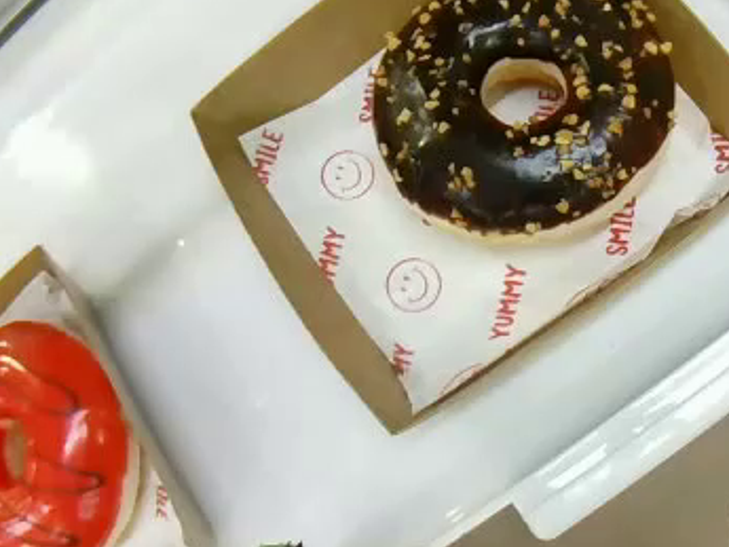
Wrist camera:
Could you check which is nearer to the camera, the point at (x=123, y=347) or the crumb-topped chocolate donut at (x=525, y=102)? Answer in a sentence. The crumb-topped chocolate donut at (x=525, y=102) is nearer the lens.
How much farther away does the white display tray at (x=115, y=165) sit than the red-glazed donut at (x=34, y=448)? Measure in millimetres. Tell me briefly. Close to 54 millimeters.
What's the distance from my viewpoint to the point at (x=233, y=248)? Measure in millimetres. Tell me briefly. Estimated at 275 millimeters.
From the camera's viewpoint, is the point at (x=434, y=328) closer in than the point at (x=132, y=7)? yep
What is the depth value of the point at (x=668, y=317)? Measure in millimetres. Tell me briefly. 217 millimeters from the camera.
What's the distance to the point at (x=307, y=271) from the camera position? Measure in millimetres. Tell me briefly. Around 246 millimeters.
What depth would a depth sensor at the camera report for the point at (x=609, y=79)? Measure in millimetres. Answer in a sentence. It's about 206 millimeters away.
